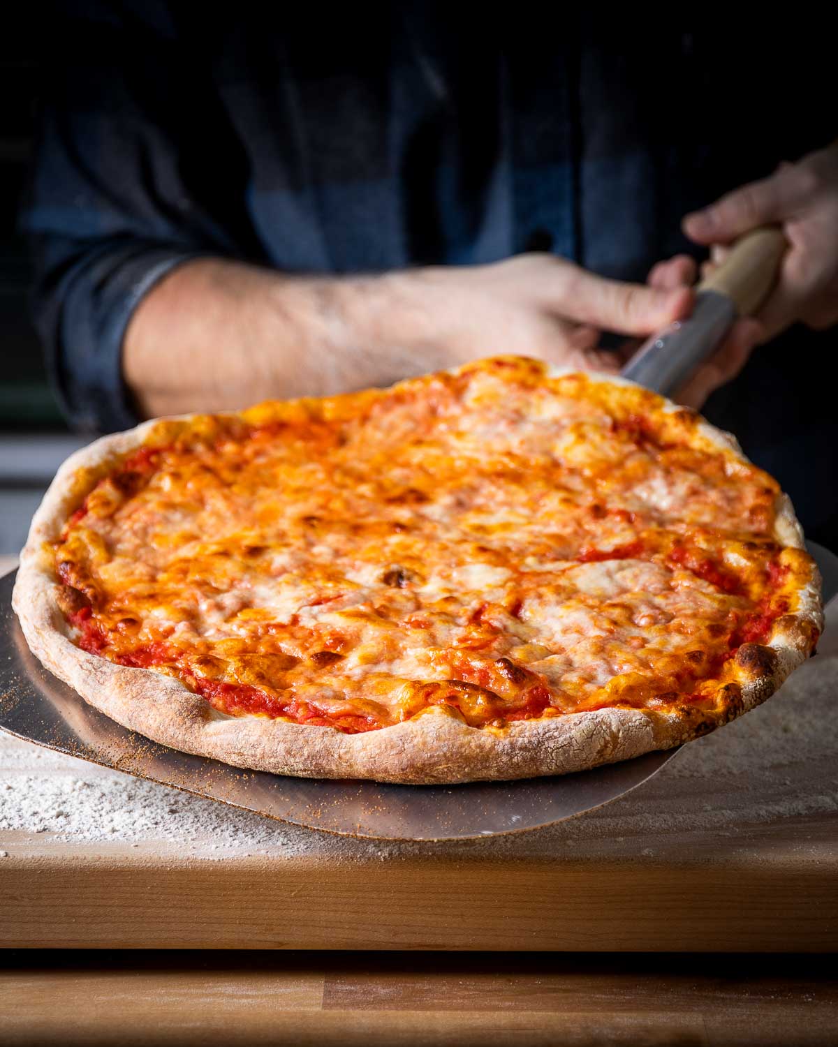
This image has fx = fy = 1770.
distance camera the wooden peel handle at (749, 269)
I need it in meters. Close to 0.944 m.
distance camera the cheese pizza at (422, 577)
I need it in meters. Close to 0.703 m.
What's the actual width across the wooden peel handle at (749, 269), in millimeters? Around 29 mm across.
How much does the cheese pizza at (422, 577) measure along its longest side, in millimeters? Approximately 315 mm.
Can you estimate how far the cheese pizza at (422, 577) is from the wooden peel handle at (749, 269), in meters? Best guess: 0.337 m.
